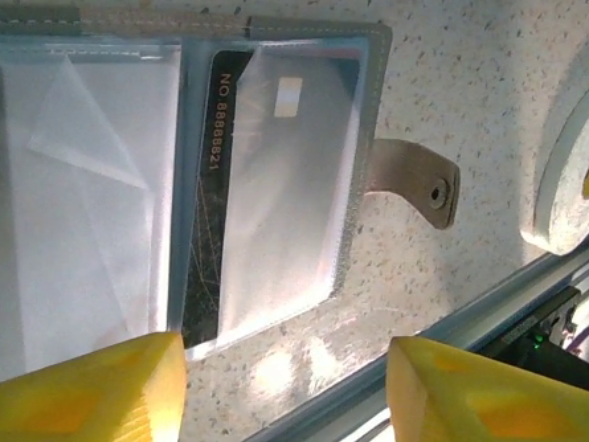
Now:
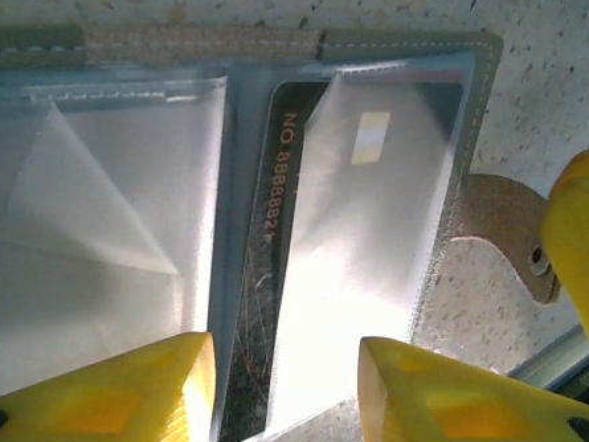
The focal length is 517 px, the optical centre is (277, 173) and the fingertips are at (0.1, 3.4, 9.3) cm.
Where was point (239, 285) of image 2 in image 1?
[193, 206]
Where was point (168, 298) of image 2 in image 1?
[142, 209]
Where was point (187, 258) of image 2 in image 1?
[155, 179]
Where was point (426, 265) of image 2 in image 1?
[345, 210]
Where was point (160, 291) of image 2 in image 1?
[137, 202]
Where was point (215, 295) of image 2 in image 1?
[175, 213]
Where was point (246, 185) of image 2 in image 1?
[196, 127]
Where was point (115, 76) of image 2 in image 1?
[103, 41]
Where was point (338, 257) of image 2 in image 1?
[268, 191]
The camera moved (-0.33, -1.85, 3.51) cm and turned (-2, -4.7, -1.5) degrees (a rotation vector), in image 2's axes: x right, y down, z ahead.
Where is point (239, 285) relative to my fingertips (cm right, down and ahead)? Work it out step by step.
In image 1: (193, 206)
Lens distortion: small
With the camera's turn undone = (193, 206) rotated by (2, 4.7, 1.5) degrees = (236, 186)
Parallax in y = 186 - 285 = -99 px
Pixels from centre = 186 - 173 = 13 px
Depth = (focal length * move down - pixels from centre * move ahead) / parallax = (517 * (-1.85) - 13 * 3.51) / (-99) = (-956.45 - 45.63) / (-99) = -1002.08 / (-99) = 10.1 cm
Right of the camera = (x - centre x) * depth / focal length = (239 - 277) * 10.1 / 517 = -0.7 cm
Down from the camera = (y - centre y) * depth / focal length = (285 - 173) * 10.1 / 517 = 2.2 cm
Offset = (right, down, depth) - fingertips = (-0.7, 2.2, 10.1) - (0.1, 3.4, 9.3) = (-0.8, -1.2, 0.8) cm
Would the fingertips close on that exact spot? maybe
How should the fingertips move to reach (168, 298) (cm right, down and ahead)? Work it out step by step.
In image 1: (142, 209)
Lens distortion: small
With the camera's turn undone = (142, 209) rotated by (2, 4.7, 1.5) degrees = (186, 187)
Parallax in y = 187 - 298 = -111 px
Pixels from centre = 187 - 173 = 14 px
Depth = (focal length * move down - pixels from centre * move ahead) / parallax = (517 * (-1.85) - 14 * 3.51) / (-111) = (-956.45 - 49.14) / (-111) = -1005.59 / (-111) = 9.1 cm
Right of the camera = (x - centre x) * depth / focal length = (168 - 277) * 9.1 / 517 = -1.9 cm
Down from the camera = (y - centre y) * depth / focal length = (298 - 173) * 9.1 / 517 = 2.2 cm
Offset = (right, down, depth) - fingertips = (-1.9, 2.2, 9.1) - (0.1, 3.4, 9.3) = (-2.0, -1.2, -0.2) cm
Would the fingertips close on that exact spot? maybe
